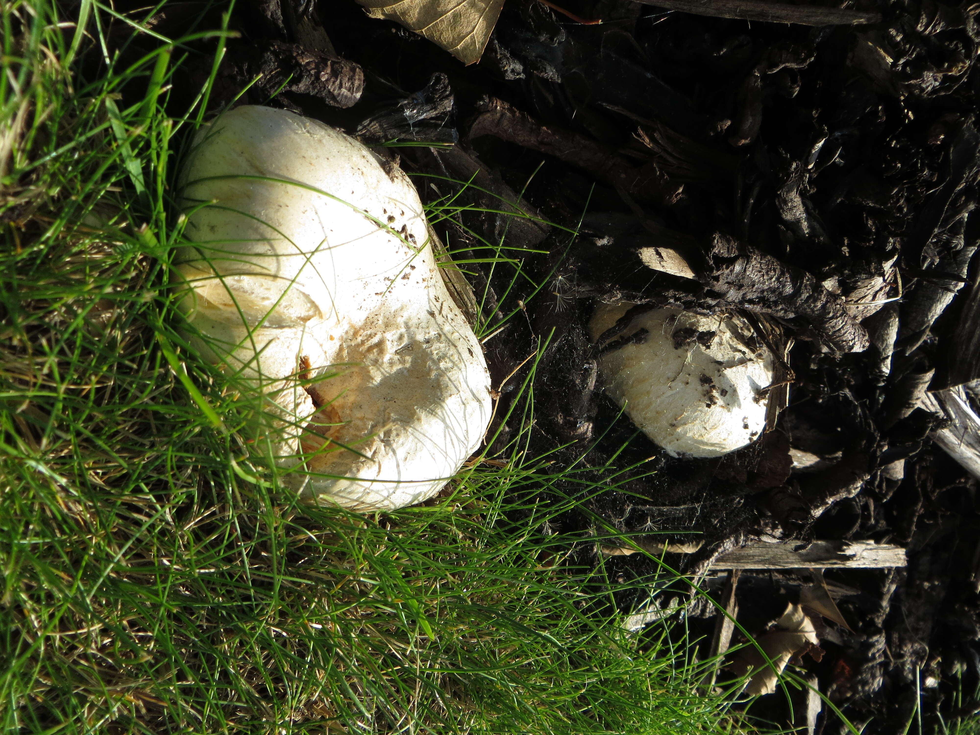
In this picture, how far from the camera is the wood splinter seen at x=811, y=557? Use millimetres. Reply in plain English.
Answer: The wood splinter seen at x=811, y=557 lies at roughly 220 mm from the camera.
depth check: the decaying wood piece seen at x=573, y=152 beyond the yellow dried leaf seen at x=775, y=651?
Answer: No.
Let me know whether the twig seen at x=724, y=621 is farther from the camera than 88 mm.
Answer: Yes.
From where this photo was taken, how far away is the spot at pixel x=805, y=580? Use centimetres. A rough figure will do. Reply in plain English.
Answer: From the lens, the spot at pixel x=805, y=580 is about 23 cm away.
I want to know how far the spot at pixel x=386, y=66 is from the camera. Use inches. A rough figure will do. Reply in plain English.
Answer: The estimated depth of the spot at pixel x=386, y=66 from the camera is 7 in.
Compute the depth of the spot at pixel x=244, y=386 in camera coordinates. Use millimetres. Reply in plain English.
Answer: The depth of the spot at pixel x=244, y=386 is 132 mm.
